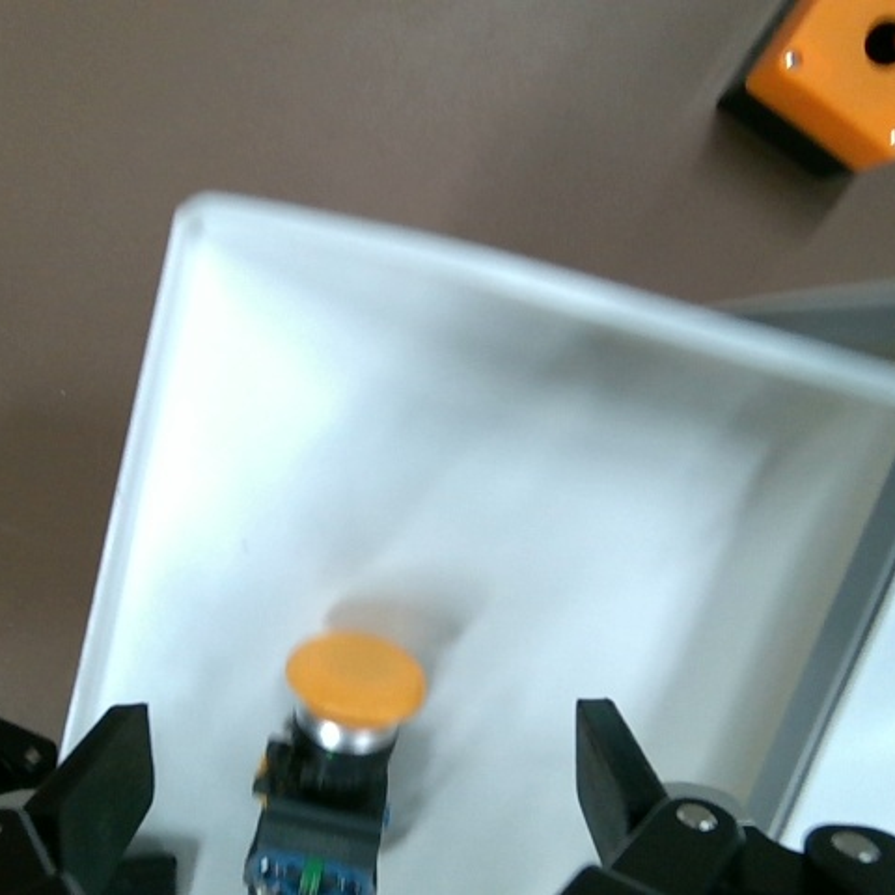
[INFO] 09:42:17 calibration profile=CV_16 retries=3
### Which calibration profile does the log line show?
The log line shows calibration profile CV_16.

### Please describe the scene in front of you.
A white bin sits on a brown surface, and inside it is a push-button-like part with a round orange cap, a silver collar and a dark body. An orange and black box with a dark hole in it is at the top right. Your black gripper fingers reach in from the bottom corners.

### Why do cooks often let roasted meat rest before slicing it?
Resting helps the meat hold on to its juices when it is cut.

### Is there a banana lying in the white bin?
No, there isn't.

### After going 3 inches forward, am I still short of the point at (347,700)?
No.

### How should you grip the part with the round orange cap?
Gently by its sides, without pressing the cap.

